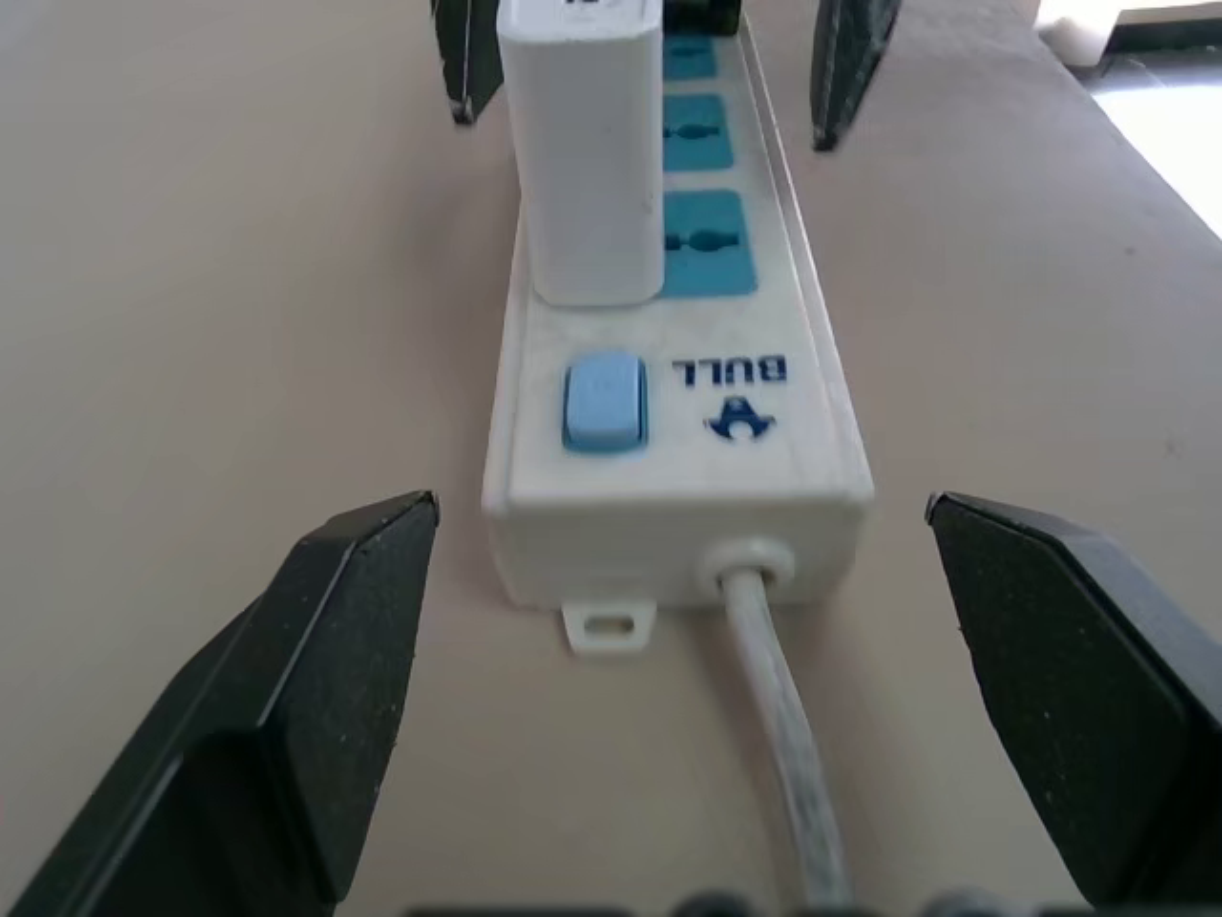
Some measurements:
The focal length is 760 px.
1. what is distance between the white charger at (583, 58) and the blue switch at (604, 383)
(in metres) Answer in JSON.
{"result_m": 0.044}
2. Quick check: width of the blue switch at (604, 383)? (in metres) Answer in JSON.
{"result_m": 0.012}
